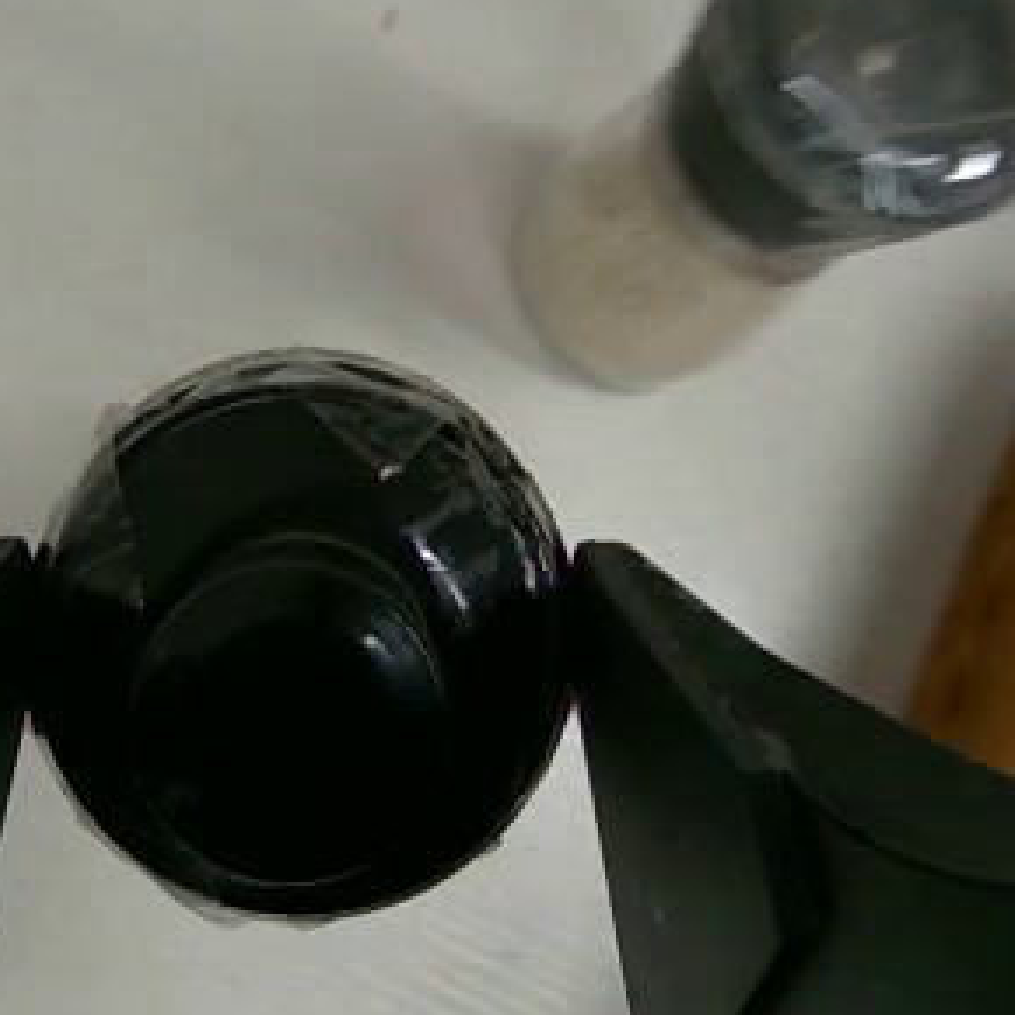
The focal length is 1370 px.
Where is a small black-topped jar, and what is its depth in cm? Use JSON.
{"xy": [306, 698], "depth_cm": 12.3}
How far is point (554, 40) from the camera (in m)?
0.354
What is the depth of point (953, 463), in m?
0.347
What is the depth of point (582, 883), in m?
0.316
